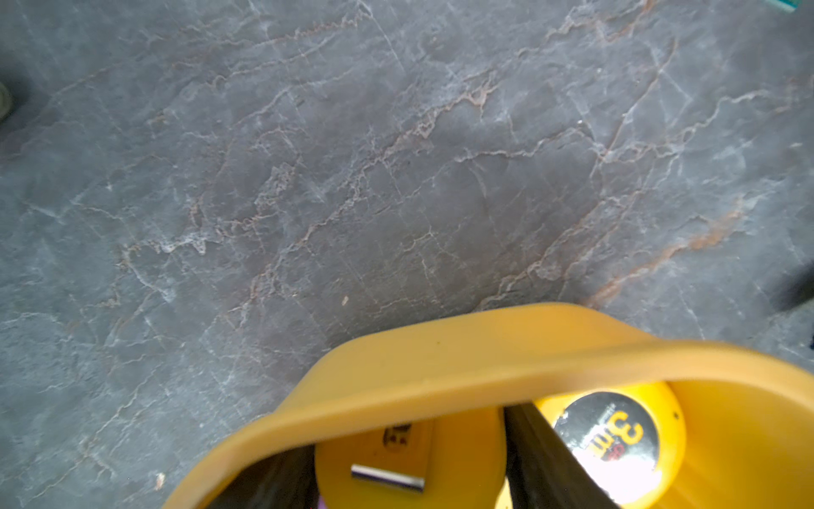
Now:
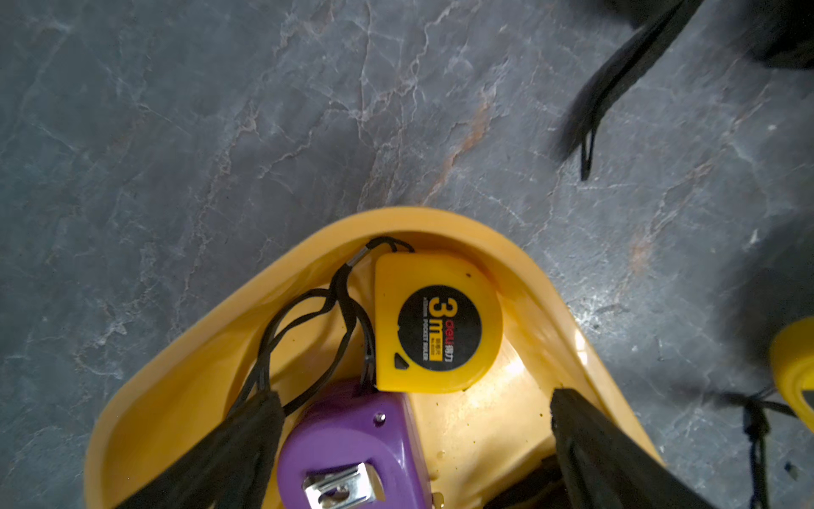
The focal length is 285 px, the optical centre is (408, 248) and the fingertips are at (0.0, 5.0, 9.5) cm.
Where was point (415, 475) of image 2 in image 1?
out of view
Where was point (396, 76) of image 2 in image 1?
[663, 133]
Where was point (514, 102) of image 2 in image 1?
[766, 226]
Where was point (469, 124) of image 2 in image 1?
[709, 224]
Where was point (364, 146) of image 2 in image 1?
[590, 189]
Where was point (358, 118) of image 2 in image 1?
[600, 155]
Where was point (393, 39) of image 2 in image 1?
[681, 93]
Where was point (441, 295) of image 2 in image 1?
[632, 414]
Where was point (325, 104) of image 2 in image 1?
[573, 121]
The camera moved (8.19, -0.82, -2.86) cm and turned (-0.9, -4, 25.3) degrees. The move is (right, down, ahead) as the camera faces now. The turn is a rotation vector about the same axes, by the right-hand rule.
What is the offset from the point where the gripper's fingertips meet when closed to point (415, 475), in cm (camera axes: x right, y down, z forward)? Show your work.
Match in image 1: out of view, so can't triangulate
Estimated depth ≈ 12.9 cm
Right of the camera ≈ 0.3 cm
Down from the camera ≈ 9.6 cm
From the fingertips = (right, down, depth) - fingertips = (0.3, 9.6, 12.9) - (0.0, 5.0, 9.5) = (0.3, 4.6, 3.4) cm
Between the fingers? no
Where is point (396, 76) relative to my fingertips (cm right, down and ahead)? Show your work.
Match in image 1: (663, 133)
Lens distortion: small
With the camera's turn undone = (663, 133) rotated by (0.9, 4, -25.3) degrees = (621, 11)
Disparity in x = 621 - 396 = 225 px
Pixels from centre = 621 - 408 = 213 px
Depth = (focal length × move right - pixels from centre × move ahead) / disparity = (285 × 8.19 - 213 × (-2.86)) / 225 = (2334.15 - (-609.18)) / 225 = 2943.33 / 225 = 13.1 cm
Right of the camera ≈ -0.6 cm
Down from the camera ≈ -7.4 cm
From the fingertips = (right, down, depth) - fingertips = (-0.6, -7.4, 13.1) - (0.0, 5.0, 9.5) = (-0.6, -12.4, 3.6) cm
Between the fingers? no
